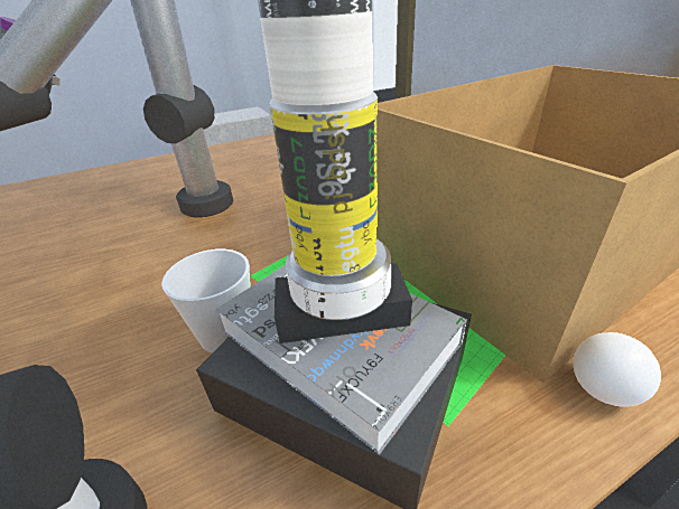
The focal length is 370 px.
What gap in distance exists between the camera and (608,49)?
709 millimetres

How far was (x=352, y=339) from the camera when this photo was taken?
0.308 metres

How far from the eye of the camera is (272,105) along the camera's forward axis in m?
0.217

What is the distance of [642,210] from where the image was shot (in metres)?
0.294

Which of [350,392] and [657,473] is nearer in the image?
[350,392]

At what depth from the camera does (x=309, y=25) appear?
0.580 ft

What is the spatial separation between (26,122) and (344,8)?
56.8 centimetres

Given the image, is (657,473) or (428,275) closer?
(428,275)

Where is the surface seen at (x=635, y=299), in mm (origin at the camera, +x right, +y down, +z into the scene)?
(360, 55, 441)

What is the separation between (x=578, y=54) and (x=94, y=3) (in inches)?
34.31

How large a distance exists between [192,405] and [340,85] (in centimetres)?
33.9

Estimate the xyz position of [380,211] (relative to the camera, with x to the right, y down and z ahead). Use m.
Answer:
(0.057, -0.059, 0.512)

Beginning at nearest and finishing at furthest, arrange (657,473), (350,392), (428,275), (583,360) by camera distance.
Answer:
(350,392) < (583,360) < (428,275) < (657,473)

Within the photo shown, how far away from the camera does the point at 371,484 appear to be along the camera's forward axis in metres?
0.292

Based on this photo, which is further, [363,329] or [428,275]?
[428,275]

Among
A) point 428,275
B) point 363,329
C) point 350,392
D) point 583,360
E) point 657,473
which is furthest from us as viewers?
point 657,473

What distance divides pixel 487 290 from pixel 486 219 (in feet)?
0.264

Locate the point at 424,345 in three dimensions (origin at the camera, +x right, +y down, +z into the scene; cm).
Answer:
(6.9, 7.4, 29.9)

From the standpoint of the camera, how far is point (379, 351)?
296 mm

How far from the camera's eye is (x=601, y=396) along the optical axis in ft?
1.085

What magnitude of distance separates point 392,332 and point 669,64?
2.426 feet

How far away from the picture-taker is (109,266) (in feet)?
1.933

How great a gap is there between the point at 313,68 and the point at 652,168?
0.255 metres
